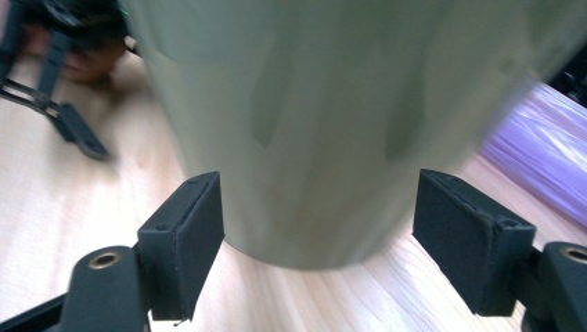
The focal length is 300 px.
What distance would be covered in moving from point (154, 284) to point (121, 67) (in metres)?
0.294

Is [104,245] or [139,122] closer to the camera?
[104,245]

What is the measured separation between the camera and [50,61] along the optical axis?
0.188 m

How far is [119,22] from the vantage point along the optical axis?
22.0 cm

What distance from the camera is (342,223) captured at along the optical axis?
14.6 centimetres

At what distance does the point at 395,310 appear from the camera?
0.161 metres

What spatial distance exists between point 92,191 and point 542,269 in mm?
219

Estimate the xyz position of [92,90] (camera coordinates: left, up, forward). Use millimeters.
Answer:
(176, 66, 262)

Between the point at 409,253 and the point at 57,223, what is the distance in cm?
20.9

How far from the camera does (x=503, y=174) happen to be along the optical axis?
0.815 feet

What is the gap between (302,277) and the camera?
0.168m

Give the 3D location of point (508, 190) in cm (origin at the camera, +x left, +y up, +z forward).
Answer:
(-17.1, -1.9, 23.7)

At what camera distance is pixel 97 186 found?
192mm

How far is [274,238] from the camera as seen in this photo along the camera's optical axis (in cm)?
15.6

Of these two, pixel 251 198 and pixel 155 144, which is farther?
pixel 155 144

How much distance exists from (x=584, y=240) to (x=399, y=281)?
15.0cm

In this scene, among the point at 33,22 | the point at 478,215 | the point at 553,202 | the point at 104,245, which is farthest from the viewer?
the point at 553,202
